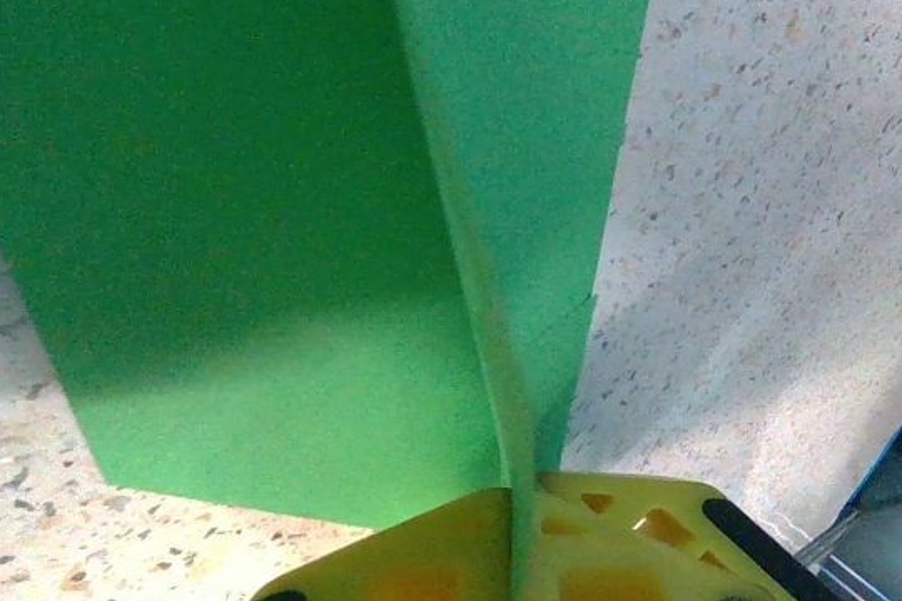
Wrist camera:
From the end effector fingertips to the paper at x=251, y=187 it is 58 mm.
